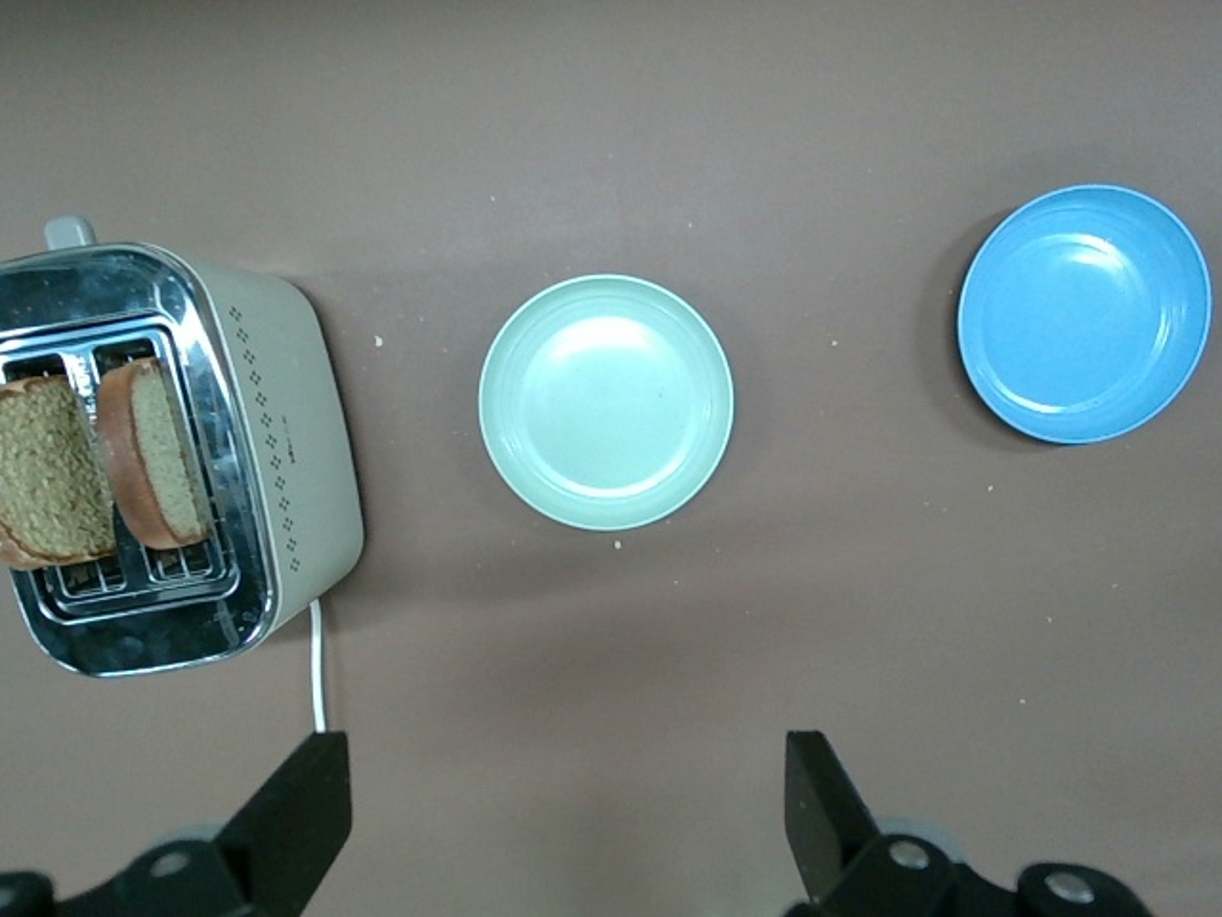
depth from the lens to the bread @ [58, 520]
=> roughly 416 mm
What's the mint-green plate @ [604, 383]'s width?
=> roughly 198 mm
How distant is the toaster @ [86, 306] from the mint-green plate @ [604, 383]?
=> roughly 341 mm
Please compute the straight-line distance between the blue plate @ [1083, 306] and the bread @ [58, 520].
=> roughly 730 mm
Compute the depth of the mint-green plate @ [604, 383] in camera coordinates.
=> roughly 594 mm
